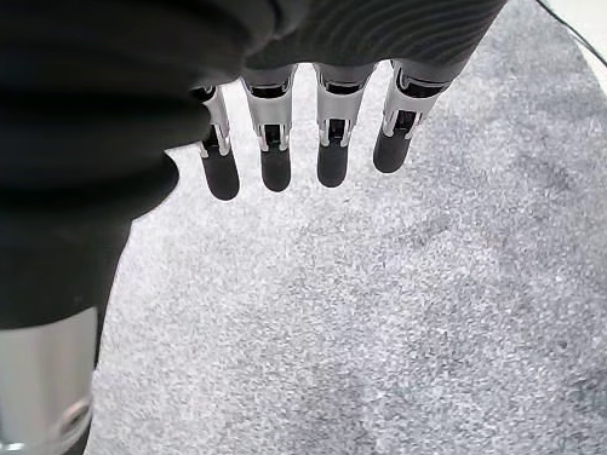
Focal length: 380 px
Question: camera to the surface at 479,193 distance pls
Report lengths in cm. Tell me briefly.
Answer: I'd say 62.6 centimeters.

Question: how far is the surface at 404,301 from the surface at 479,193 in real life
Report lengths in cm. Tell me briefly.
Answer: Straight line: 23.2 centimeters.

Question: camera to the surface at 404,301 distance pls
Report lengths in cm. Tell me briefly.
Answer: Roughly 53.1 centimeters from the viewpoint.

